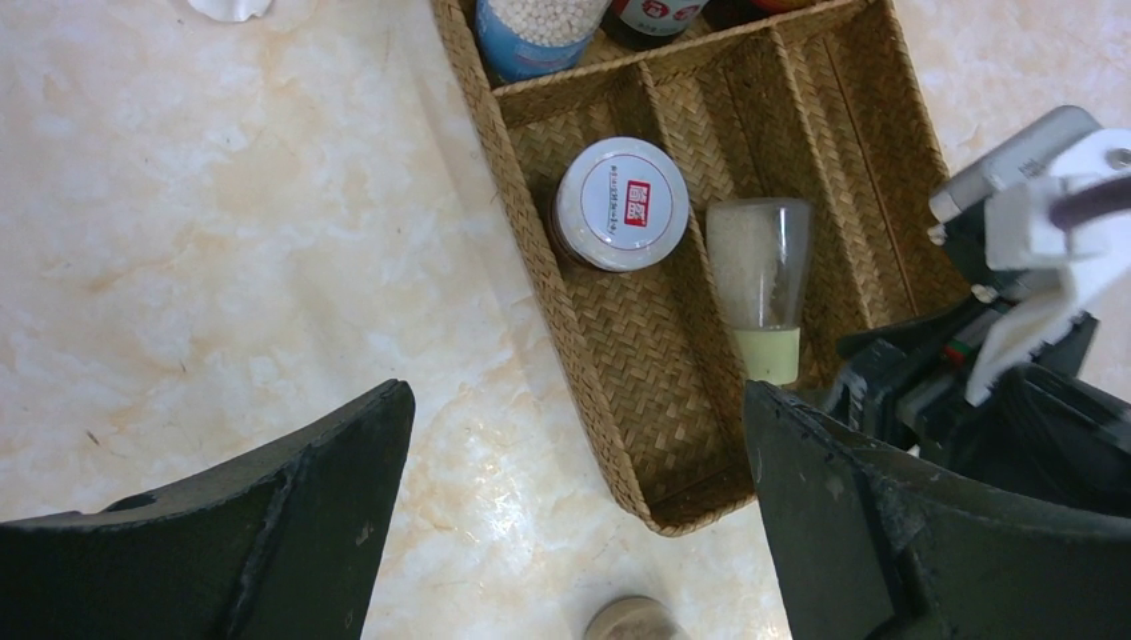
Question: How do the brown divided tray and the white-lidded jar at pixel (622,207) compare, which is closer to the camera?
Answer: The white-lidded jar.

Question: Measured side to side, is the white-lidded jar at pixel (622,207) larger than 6 inches?
Answer: No.

